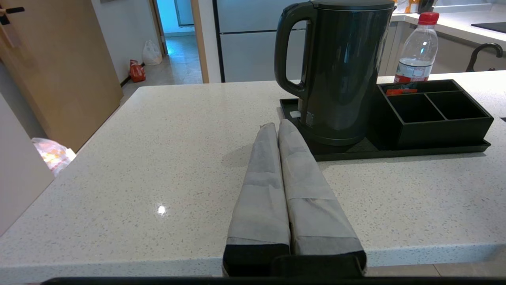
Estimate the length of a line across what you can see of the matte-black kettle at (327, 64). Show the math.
Actual size ≈ 18.3 cm
Opposite edges: (275, 53), (377, 76)
Apparent size = √((377 − 275)² + (76 − 53)²) = 105 px
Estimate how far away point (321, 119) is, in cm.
49.0
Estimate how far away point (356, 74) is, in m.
0.432
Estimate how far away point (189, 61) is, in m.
4.371
